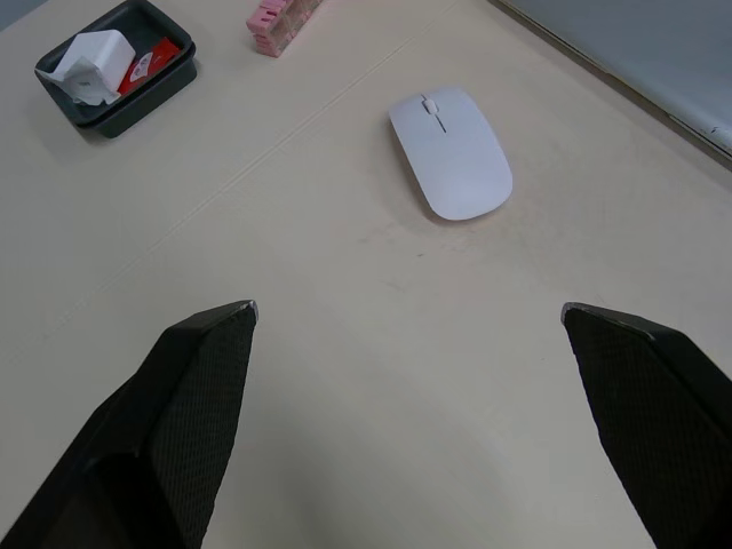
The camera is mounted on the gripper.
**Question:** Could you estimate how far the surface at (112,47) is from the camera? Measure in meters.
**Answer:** 0.386

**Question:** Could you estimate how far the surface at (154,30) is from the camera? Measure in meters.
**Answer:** 0.414

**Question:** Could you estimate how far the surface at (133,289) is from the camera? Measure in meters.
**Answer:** 0.304

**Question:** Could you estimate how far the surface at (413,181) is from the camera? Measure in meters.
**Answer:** 0.294

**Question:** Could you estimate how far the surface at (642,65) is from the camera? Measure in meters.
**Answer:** 0.297

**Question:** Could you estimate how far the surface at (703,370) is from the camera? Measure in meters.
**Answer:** 0.066

